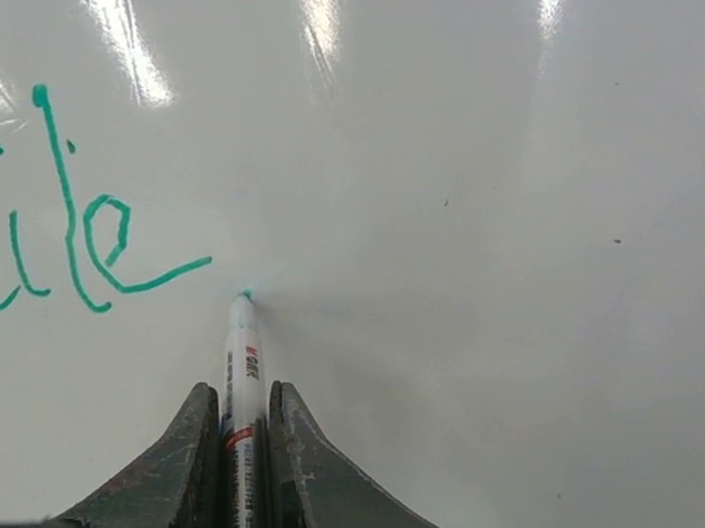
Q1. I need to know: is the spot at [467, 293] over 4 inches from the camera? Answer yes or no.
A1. yes

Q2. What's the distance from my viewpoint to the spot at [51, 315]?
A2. 8.8 inches

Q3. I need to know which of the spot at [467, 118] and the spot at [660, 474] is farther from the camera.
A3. the spot at [660, 474]

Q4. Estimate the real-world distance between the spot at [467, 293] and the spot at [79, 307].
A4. 5.0 inches

